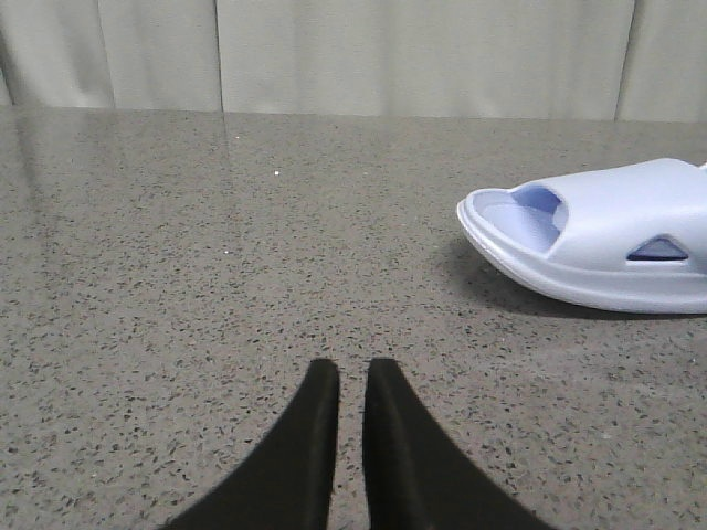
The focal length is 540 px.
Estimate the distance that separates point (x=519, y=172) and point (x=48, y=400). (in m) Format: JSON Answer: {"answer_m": 0.373}
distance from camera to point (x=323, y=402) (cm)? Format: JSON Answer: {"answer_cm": 9.1}
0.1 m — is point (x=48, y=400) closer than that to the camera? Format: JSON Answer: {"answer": false}
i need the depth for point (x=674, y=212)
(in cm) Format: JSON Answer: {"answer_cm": 25.4}
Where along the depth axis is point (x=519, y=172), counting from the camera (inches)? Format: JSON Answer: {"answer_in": 18.0}
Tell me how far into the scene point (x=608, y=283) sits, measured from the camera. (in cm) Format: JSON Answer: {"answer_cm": 25.6}
